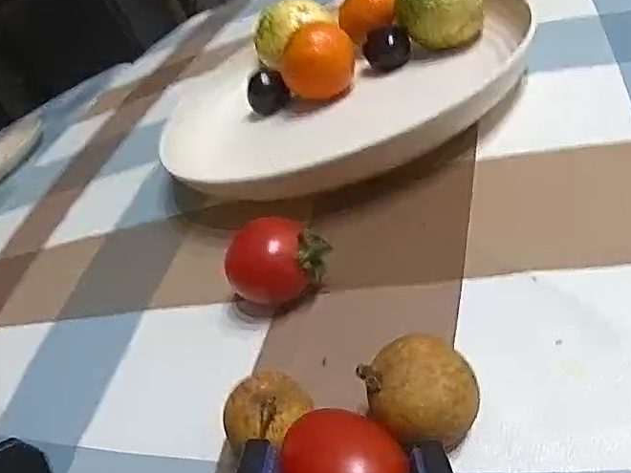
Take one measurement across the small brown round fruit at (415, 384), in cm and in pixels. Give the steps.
Actual size ≈ 2.8 cm
Opposite edges: (381, 350), (465, 435)
Size in pixels = √((465 − 381)² + (435 − 350)²) = 120 px
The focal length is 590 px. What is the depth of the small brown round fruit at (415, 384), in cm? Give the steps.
Depth = focal length × actual size / size in pixels = 590 × 2.8 / 120 = 13.8 cm
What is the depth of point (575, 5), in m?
0.282
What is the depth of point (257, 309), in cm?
20.6
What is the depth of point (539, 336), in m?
0.152
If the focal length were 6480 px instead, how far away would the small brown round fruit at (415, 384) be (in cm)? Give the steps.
Depth = focal length × actual size / size in pixels = 6480 × 2.8 / 120 = 151.2 cm
